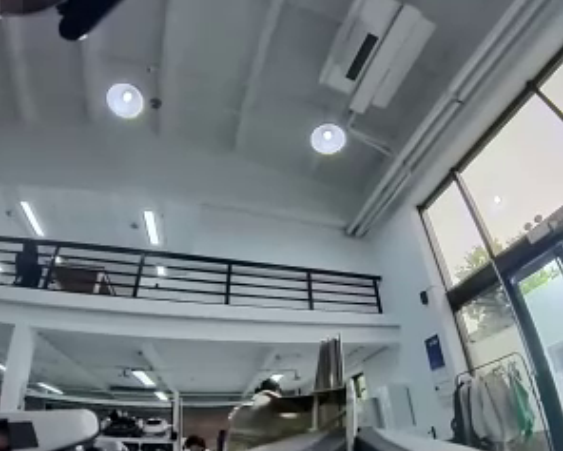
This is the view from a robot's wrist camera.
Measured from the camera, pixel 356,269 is 496 cm away.
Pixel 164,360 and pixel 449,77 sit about 642 cm from each other.
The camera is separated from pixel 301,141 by 538 cm.
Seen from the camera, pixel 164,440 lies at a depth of 262 cm.
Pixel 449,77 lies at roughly 370 cm from the camera.
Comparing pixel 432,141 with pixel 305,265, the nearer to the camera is pixel 432,141.
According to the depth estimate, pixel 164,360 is 459 cm from the camera.
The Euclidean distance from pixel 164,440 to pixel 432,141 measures 518 cm.
